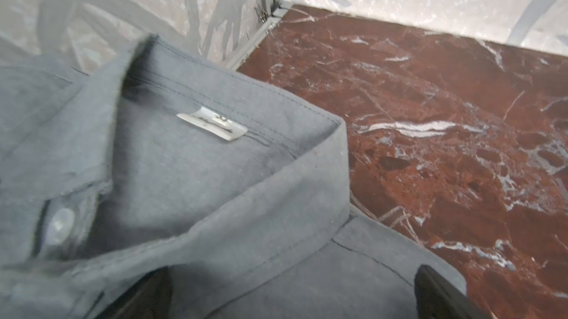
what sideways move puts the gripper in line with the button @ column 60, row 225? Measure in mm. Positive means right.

-96

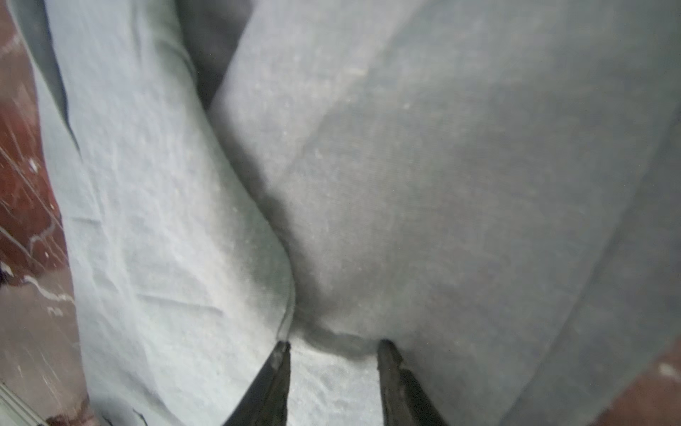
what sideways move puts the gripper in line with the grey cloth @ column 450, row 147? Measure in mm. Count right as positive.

35

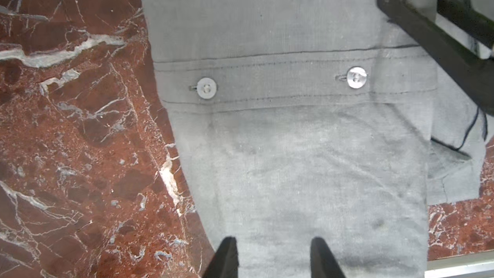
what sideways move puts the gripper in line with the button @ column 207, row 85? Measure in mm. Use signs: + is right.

-43

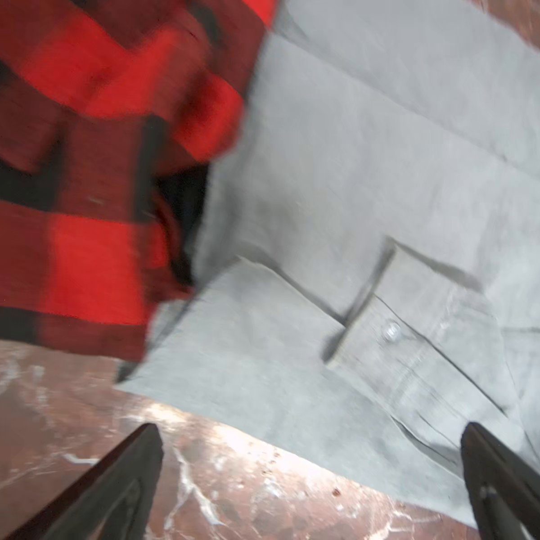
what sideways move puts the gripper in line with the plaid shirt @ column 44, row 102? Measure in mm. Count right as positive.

-103

